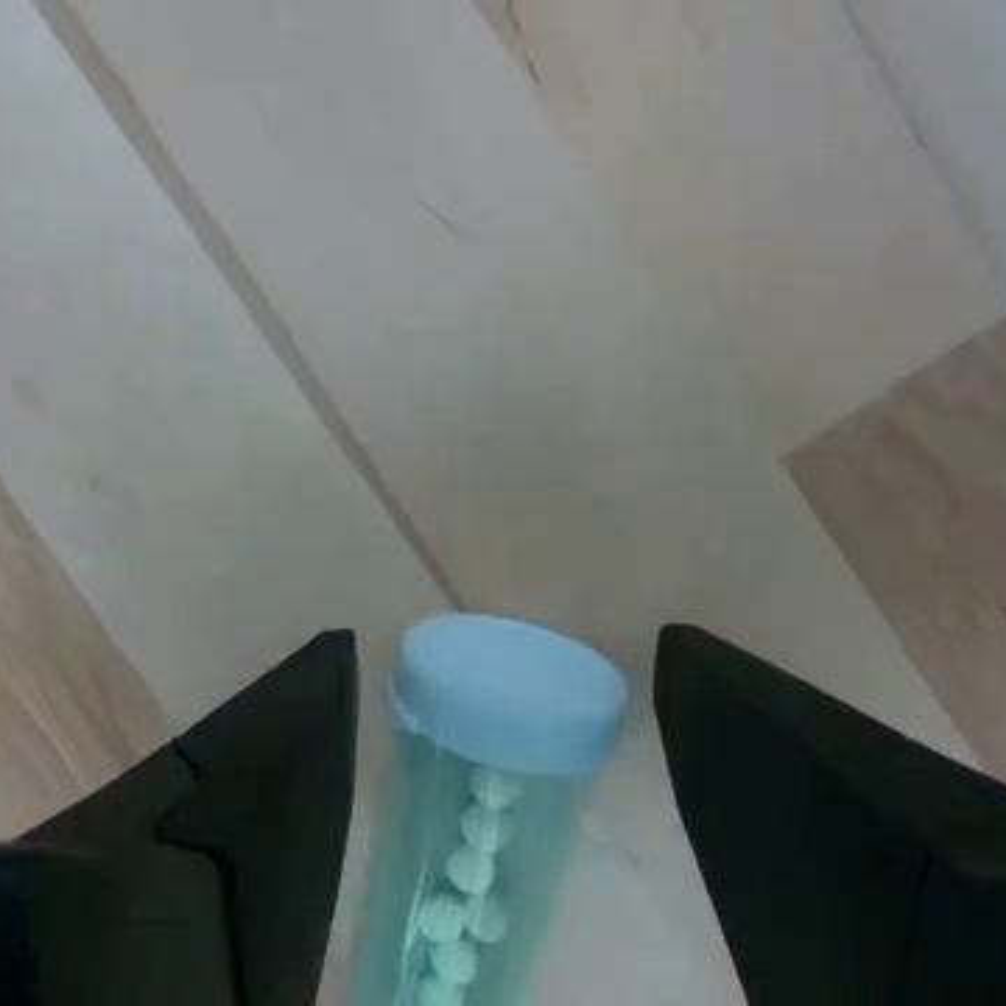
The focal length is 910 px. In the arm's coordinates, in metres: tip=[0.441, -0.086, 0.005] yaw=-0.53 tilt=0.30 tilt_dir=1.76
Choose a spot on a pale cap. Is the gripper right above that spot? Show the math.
Pale cap: pixel (509, 694)
Going straight down, the gripper lands at: (506, 669)
Gap right in the image ≈ 0.001 m
Gap up in the image ≈ 0.001 m
Image right, in the arm's axes = (cos(yaw), sin(yaw)) = (cos(-0.53), sin(-0.53)) = (0.863, -0.506)
Image up, in the arm's axes = (-sin(yaw), cos(yaw)) = (0.506, 0.863)
Move = gap right × image right + gap up × image up = 0.001 × (0.863, -0.506) + 0.001 × (0.506, 0.863) = (0.001, 0.000) m
Target = tip + move = (0.441, -0.086) + (0.001, 0.000) = (0.442, -0.086) m
Distance to move = √(0.001² + 0.000²) = 0.001 m
Lined up (within 0.02 m)? 0.001 < 0.02, so yes
